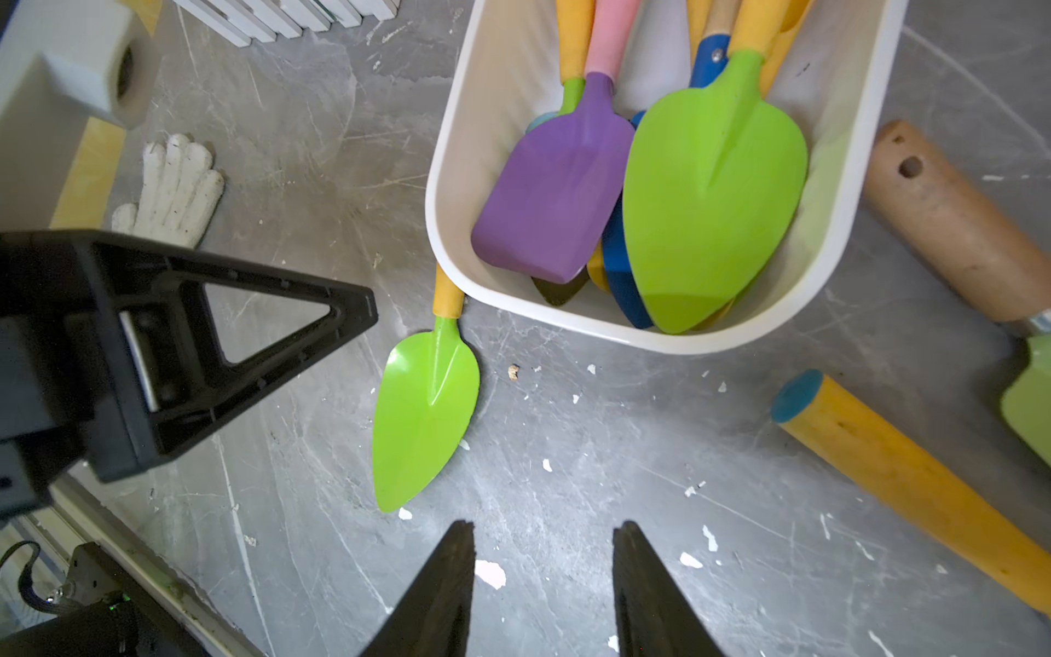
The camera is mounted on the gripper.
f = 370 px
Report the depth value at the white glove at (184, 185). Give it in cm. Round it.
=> 36 centimetres
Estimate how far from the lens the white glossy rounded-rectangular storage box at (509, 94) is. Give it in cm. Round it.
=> 20 centimetres
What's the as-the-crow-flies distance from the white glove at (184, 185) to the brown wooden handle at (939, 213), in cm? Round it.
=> 54 centimetres
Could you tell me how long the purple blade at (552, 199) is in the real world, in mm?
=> 100 millimetres
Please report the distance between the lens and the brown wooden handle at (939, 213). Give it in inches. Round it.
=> 5 inches
